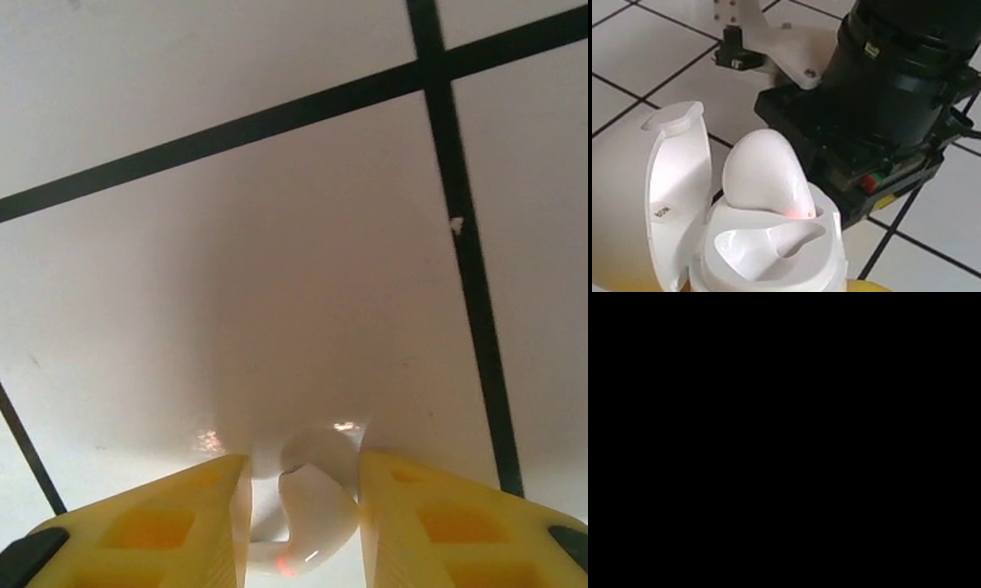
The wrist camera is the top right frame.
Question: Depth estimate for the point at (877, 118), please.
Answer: 26.1 centimeters

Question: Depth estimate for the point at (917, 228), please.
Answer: 36.8 centimeters

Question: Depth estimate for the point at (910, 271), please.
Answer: 34.3 centimeters

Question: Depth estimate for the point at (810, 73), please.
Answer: 29.2 centimeters

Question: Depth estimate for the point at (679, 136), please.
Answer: 8.2 centimeters

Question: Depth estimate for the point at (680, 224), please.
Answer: 8.0 centimeters

